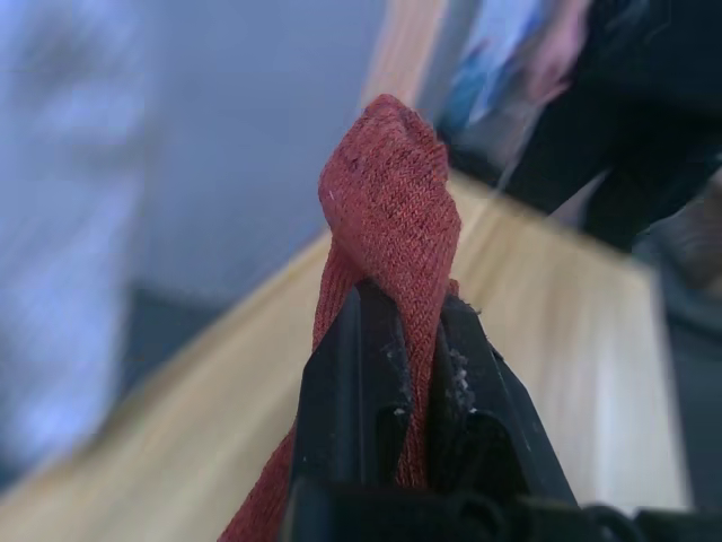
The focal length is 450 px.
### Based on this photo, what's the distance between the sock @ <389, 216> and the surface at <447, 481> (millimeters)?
43 mm

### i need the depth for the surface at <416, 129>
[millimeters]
95 mm

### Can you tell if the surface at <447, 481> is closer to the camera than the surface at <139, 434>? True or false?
true

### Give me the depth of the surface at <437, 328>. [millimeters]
71 mm

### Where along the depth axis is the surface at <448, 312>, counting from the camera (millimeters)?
74 mm

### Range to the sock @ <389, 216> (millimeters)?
79 mm

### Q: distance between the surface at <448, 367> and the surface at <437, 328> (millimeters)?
8 mm

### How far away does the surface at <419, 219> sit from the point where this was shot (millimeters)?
79 mm

